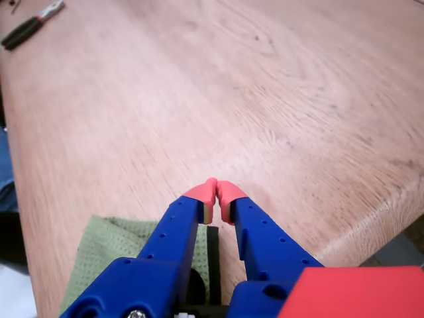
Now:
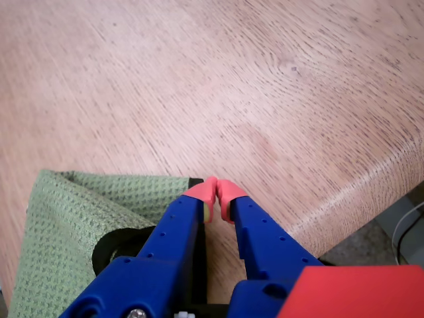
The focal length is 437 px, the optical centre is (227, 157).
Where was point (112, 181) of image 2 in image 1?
moved
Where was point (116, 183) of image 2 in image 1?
moved
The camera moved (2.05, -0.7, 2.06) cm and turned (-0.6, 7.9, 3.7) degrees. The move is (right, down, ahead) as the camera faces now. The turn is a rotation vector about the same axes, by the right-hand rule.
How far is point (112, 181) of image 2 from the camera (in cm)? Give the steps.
Match in image 1: it moved, so can't triangulate
Estimated depth: about 24.1 cm
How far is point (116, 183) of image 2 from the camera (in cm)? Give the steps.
Match in image 1: it moved, so can't triangulate
Estimated depth: about 23.9 cm
